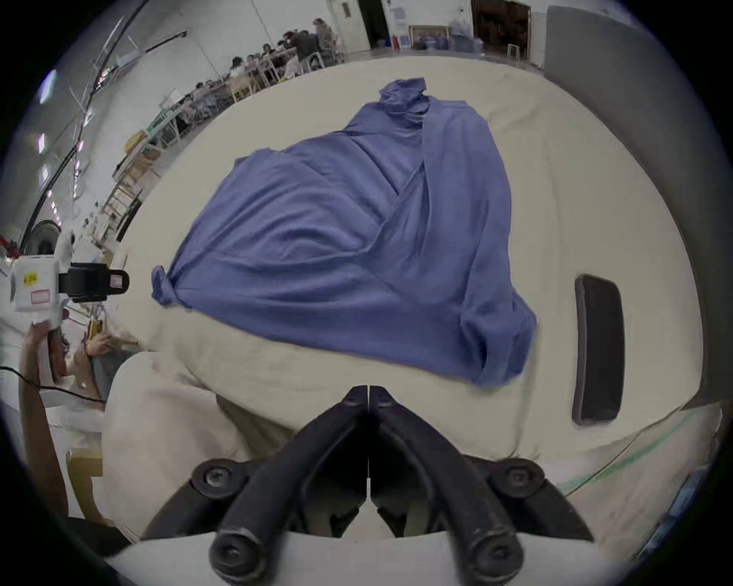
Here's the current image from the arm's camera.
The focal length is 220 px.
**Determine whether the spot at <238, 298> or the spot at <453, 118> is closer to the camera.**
the spot at <238, 298>

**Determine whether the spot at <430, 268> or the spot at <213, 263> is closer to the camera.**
the spot at <430, 268>

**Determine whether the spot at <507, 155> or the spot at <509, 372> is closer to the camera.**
the spot at <509, 372>

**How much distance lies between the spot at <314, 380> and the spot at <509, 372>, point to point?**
About 17.2 cm apart.

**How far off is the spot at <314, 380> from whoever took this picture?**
The depth is 18.0 cm.

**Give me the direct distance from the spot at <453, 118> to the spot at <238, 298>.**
Somewhere around 43.4 cm.

